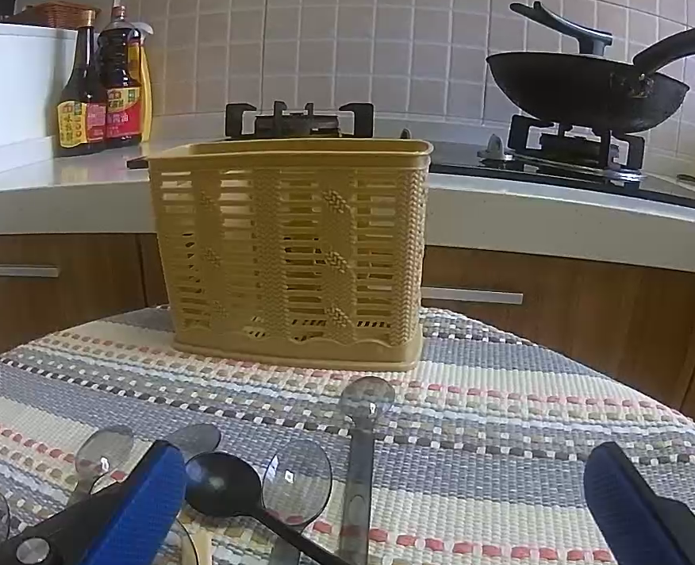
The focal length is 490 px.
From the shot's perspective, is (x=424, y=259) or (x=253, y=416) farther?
(x=424, y=259)

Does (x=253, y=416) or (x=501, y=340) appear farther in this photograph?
(x=501, y=340)

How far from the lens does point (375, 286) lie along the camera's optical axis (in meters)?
0.308

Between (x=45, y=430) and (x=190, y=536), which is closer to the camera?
(x=190, y=536)

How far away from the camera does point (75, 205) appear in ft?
1.415

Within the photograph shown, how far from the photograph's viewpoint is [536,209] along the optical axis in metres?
0.384

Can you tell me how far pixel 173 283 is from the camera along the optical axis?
1.100ft

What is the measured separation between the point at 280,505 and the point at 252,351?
14.0 centimetres

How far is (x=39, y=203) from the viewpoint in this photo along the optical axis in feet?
1.428

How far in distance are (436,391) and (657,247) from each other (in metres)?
0.259

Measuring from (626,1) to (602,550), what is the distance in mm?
1052

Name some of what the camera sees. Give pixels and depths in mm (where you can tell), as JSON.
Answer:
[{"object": "clear spoon", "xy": [300, 483]}, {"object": "long grey-handled spoon", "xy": [363, 436], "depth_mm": 263}, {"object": "black spoon", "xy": [224, 487], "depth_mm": 209}]

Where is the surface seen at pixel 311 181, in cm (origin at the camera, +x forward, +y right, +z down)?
(28.4, -2.2, -6.0)

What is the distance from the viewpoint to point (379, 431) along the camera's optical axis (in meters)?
0.268

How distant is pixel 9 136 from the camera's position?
66.4cm

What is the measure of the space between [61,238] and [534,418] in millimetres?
476

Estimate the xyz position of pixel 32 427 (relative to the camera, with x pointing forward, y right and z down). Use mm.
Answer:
(261, -209, 89)

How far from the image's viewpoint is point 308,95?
0.946 metres
